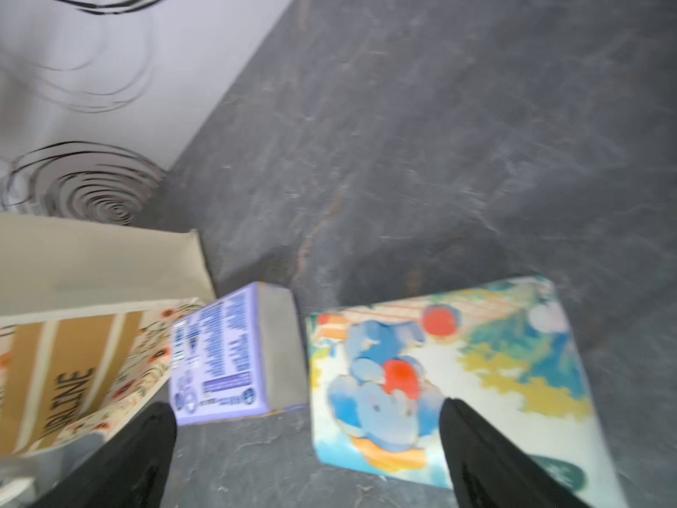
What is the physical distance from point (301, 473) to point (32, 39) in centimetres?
54.5

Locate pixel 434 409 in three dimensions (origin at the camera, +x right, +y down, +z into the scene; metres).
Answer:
(0.046, 0.071, 0.146)

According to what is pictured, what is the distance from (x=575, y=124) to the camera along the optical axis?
0.611ft

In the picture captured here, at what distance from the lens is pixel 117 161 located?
1.529 feet

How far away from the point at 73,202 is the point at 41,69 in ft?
0.818

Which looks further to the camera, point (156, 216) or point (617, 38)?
point (156, 216)

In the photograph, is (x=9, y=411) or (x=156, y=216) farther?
(x=156, y=216)

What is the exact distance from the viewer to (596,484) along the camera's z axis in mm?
119

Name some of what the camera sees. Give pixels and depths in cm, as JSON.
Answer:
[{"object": "canvas bag", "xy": [32, 352], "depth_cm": 21.9}]

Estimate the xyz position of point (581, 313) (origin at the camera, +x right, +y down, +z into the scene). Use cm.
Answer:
(13.1, 3.0, 17.2)

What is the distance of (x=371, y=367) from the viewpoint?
0.166 m

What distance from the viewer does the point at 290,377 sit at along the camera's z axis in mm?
238

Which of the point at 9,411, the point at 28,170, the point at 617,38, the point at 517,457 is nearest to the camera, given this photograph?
the point at 517,457

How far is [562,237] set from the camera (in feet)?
0.593

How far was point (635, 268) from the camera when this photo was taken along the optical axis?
0.164 metres

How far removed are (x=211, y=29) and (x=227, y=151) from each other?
0.497 ft

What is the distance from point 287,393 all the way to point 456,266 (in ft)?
0.522

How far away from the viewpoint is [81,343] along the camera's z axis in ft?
0.811
